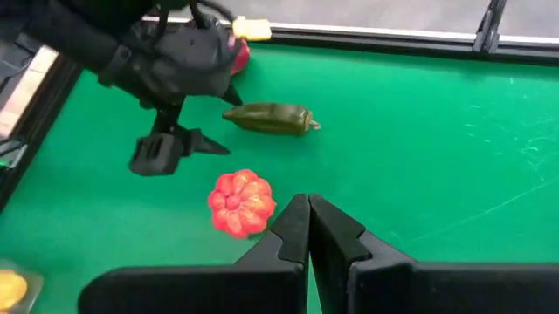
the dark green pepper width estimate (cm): 4
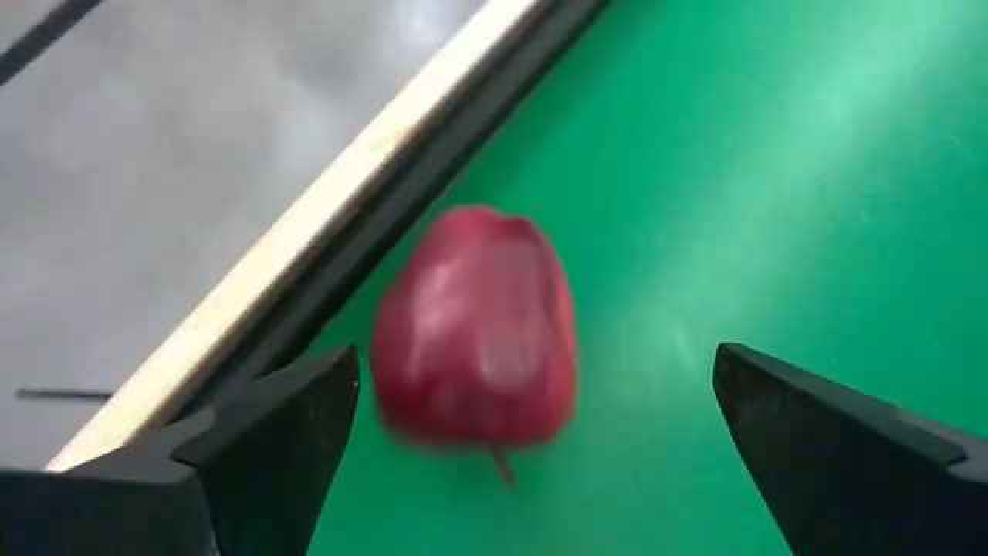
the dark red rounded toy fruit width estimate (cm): 6
